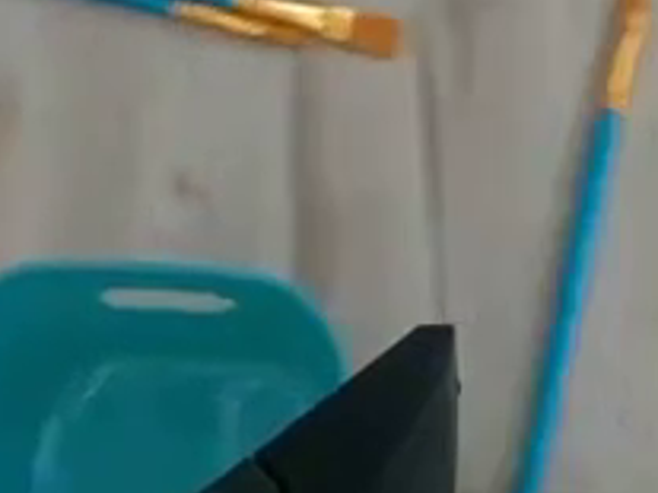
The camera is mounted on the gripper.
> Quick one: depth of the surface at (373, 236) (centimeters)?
~32.8 centimeters
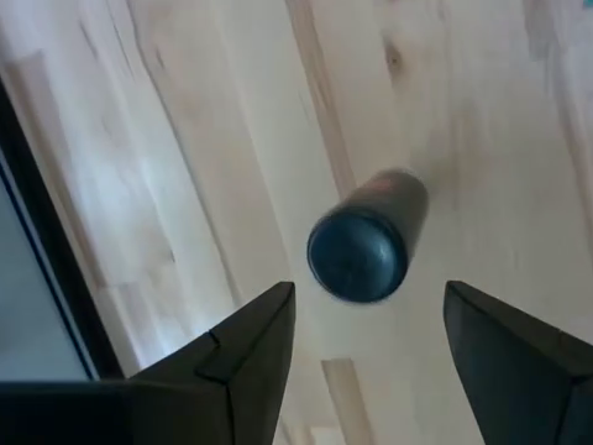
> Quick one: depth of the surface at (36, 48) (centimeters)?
~28.8 centimeters
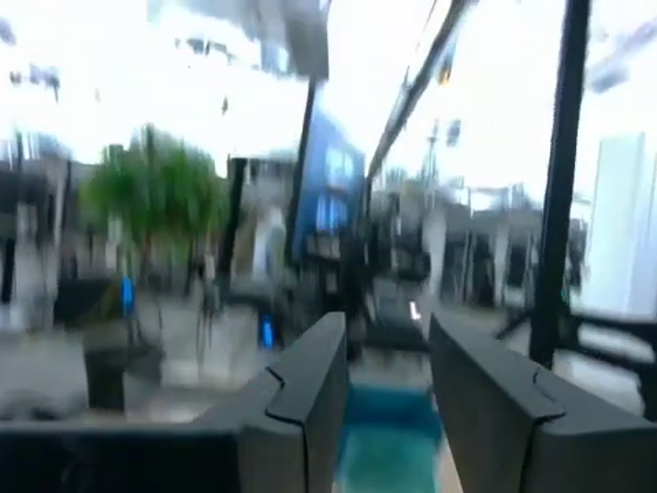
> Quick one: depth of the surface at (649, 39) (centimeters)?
~332.8 centimeters
